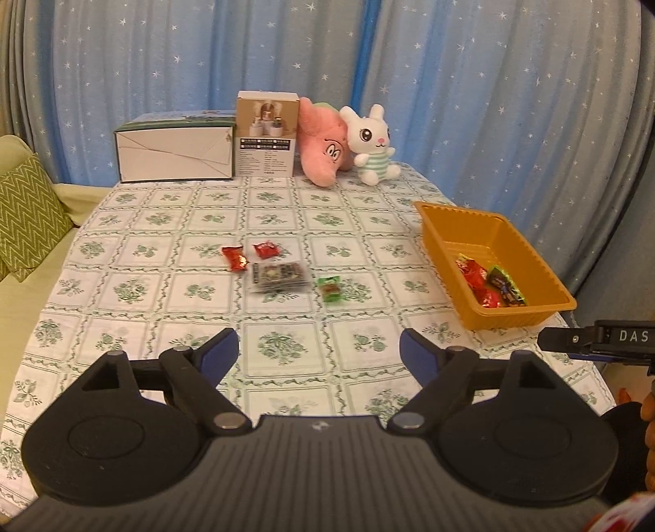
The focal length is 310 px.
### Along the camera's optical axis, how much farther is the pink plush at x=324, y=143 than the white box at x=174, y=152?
0.086 meters.

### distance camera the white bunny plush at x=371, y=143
0.642 meters.

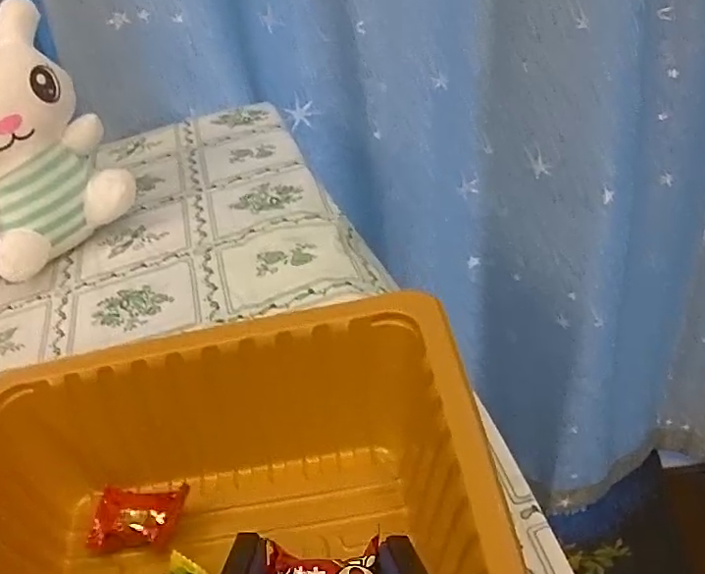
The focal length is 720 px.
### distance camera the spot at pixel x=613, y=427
1.038 meters.

